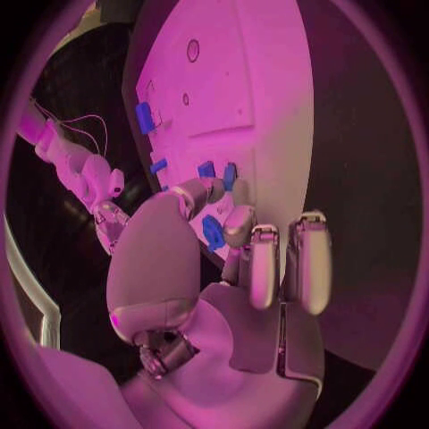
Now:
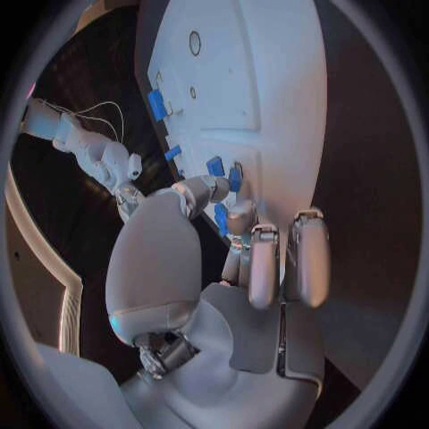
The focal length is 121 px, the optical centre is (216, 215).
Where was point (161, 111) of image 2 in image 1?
[148, 123]
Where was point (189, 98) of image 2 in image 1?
[181, 105]
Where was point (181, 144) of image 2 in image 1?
[168, 156]
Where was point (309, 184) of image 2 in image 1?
[303, 170]
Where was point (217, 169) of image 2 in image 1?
[209, 172]
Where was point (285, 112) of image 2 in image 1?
[278, 108]
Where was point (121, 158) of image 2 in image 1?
[102, 173]
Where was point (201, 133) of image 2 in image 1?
[191, 141]
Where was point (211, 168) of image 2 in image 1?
[203, 172]
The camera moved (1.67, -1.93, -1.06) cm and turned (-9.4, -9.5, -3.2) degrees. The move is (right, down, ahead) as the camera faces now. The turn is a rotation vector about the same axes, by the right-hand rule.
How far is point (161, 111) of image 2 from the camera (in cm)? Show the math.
Same point in image 1: (148, 123)
Lens distortion: too large to triangulate
Depth ≈ 21.7 cm
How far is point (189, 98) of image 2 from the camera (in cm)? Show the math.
Same point in image 1: (181, 105)
Lens distortion: too large to triangulate
Depth ≈ 13.1 cm
